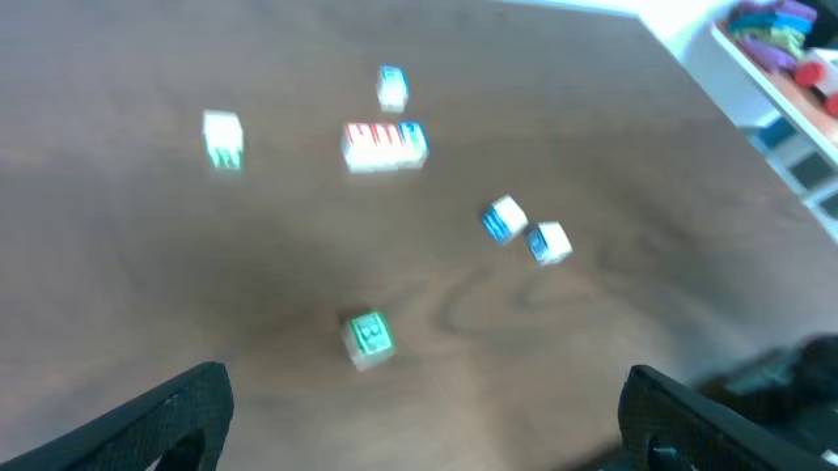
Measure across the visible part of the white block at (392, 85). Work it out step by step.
Real size: about 5.3 cm
Opposite edges: (392, 67), (392, 111)
Apparent size = 111 - 67 = 44 px
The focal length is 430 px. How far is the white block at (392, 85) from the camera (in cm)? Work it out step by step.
Distance from the camera = focal length * real size / apparent size = 430 * 5.3 / 44 = 51.8 cm
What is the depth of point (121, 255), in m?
0.341
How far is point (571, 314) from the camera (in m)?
0.462
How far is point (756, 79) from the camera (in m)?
1.500
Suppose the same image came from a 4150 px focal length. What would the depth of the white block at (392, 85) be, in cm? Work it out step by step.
Distance from the camera = focal length * real size / apparent size = 4150 * 5.3 / 44 = 499.9 cm
